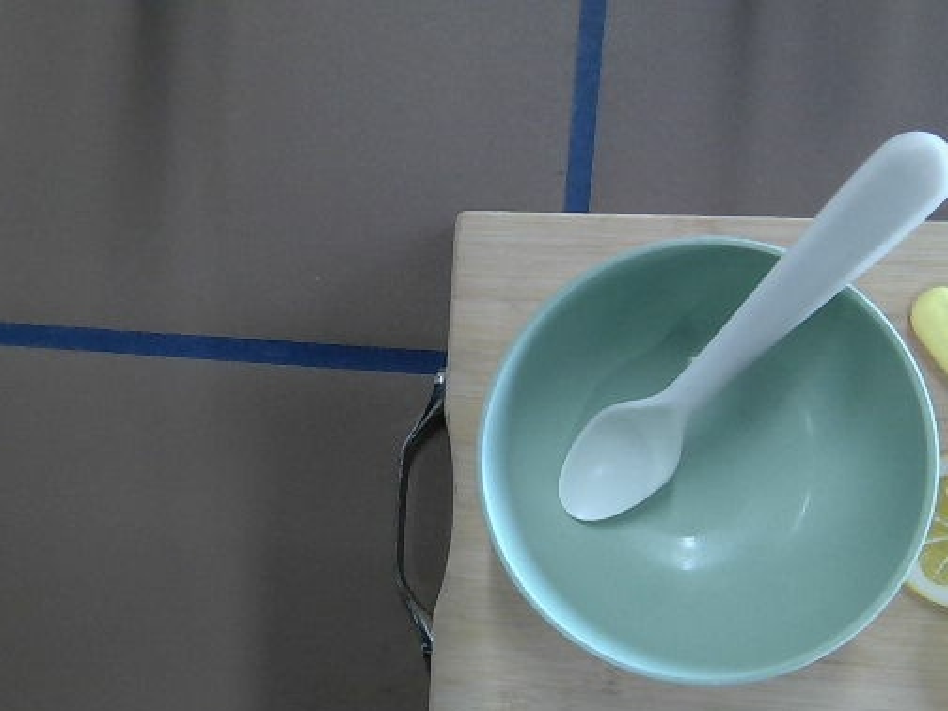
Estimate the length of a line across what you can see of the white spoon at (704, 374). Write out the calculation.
True size: about 16.1 cm
Endpoints: (568, 512), (940, 139)
Apparent size = sqrt((940 - 568)^2 + (512 - 139)^2) = 527 px
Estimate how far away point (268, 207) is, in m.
0.366
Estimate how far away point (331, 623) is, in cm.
36.7
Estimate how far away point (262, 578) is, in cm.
37.0
